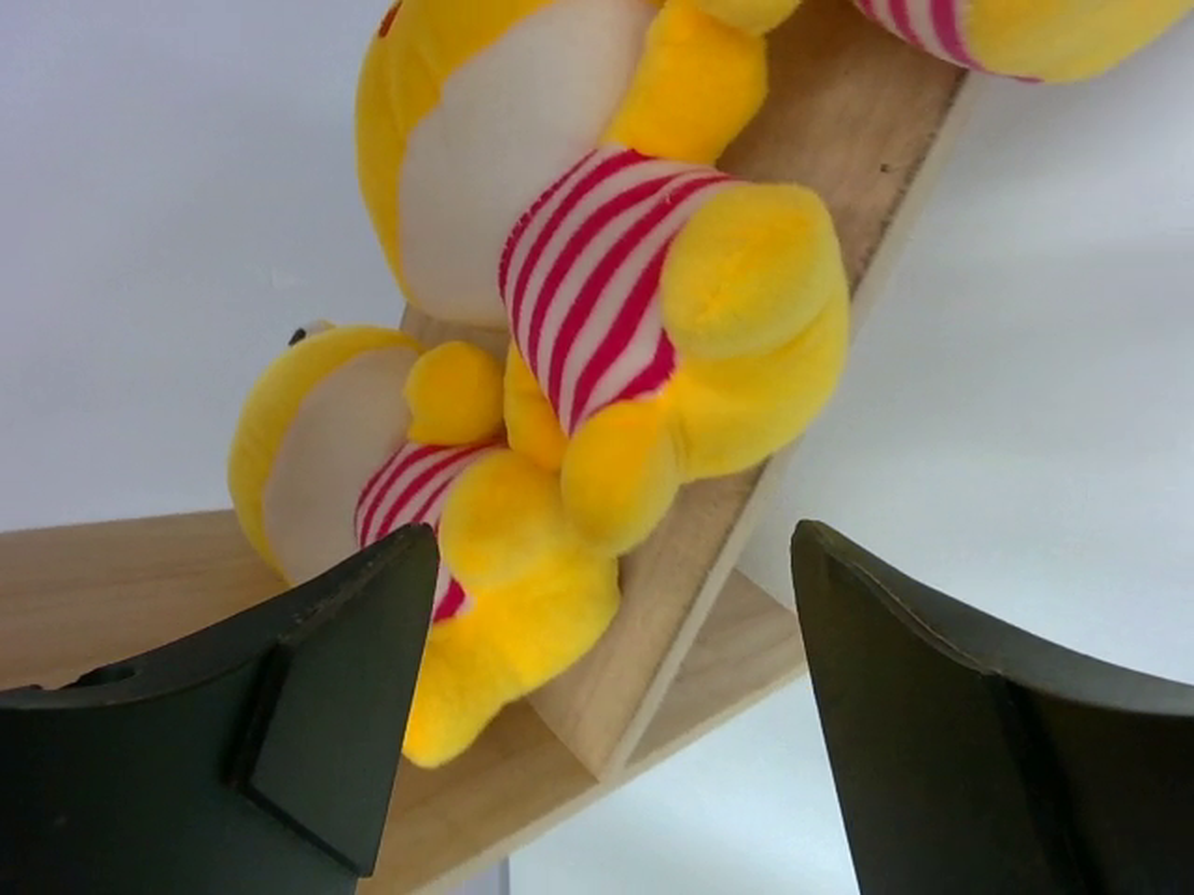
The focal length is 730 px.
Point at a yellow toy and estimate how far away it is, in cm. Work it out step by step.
Position in the image: (366, 433)
Edge pixels: (292, 340), (542, 682)
Size in the image = √((542 − 292)² + (682 − 340)²) = 424 px
True size ≈ 15.1 cm
Depth = focal length × true size / size in the image = 730 × 15.1 / 424 = 26.0 cm
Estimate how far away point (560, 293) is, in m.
0.18
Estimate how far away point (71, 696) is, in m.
0.07
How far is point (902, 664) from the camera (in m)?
0.09
